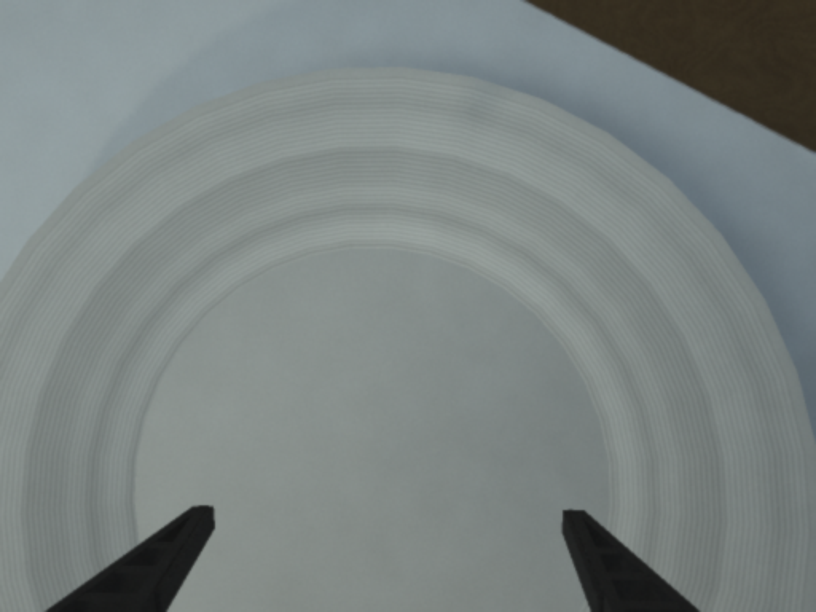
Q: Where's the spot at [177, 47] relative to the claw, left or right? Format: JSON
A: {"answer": "left"}
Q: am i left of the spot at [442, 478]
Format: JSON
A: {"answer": true}
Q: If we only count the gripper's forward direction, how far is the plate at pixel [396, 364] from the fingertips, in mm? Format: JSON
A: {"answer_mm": 71}
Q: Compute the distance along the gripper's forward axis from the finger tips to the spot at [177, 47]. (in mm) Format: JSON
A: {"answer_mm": 113}
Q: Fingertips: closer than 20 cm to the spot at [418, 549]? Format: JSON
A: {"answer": true}
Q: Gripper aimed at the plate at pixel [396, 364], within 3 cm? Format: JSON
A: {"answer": true}
